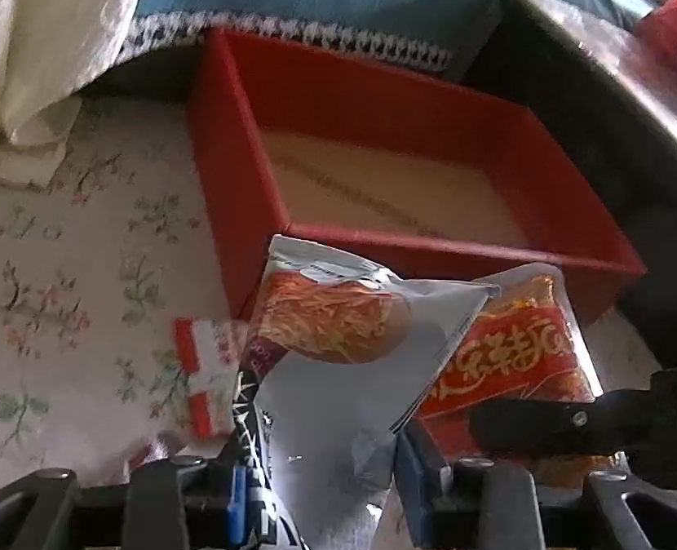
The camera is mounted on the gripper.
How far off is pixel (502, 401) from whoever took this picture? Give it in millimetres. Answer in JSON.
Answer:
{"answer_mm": 199}
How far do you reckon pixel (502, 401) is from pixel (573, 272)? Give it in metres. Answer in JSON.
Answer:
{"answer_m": 0.189}
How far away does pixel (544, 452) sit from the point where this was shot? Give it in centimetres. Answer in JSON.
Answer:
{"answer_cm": 19.0}
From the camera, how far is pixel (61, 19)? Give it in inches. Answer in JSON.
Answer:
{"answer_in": 10.0}
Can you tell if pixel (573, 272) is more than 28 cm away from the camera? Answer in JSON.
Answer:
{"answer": true}
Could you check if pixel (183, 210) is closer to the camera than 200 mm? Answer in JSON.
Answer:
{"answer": false}
